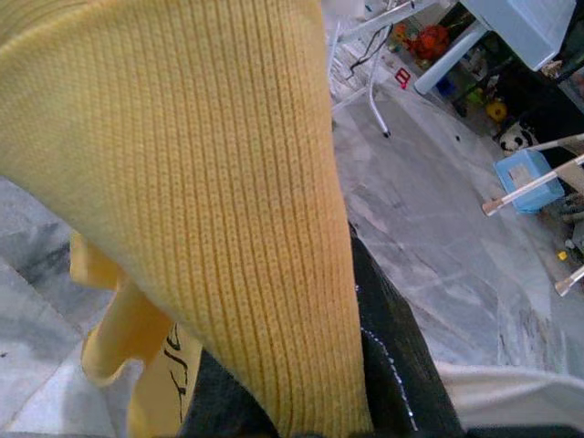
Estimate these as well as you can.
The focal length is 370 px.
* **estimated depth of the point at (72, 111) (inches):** 2.5
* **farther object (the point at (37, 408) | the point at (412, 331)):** point at (37, 408)
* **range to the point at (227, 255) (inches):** 2.3
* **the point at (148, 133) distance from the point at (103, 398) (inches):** 31.5
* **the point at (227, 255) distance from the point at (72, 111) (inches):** 1.5
